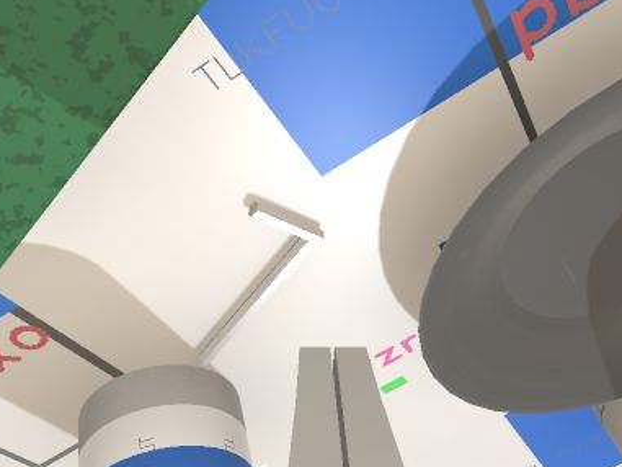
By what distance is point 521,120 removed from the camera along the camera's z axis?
180 millimetres

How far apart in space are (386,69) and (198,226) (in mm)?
62

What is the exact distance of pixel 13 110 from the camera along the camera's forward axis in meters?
0.117

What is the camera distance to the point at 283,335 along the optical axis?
21.6cm

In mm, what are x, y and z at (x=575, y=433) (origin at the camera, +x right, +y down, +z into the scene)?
(121, 91, 313)

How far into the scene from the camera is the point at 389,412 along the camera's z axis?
26.2 cm

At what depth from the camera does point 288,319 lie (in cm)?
21.1

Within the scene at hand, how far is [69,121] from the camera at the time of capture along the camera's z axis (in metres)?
0.121

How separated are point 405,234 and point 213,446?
8.3 centimetres

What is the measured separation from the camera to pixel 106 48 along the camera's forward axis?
0.374 ft

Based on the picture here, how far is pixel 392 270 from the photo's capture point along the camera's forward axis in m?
0.208

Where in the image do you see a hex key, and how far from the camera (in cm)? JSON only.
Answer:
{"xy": [270, 280], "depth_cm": 19.3}

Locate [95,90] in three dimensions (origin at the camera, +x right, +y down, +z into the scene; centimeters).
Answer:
(-3.8, -2.5, 11.9)
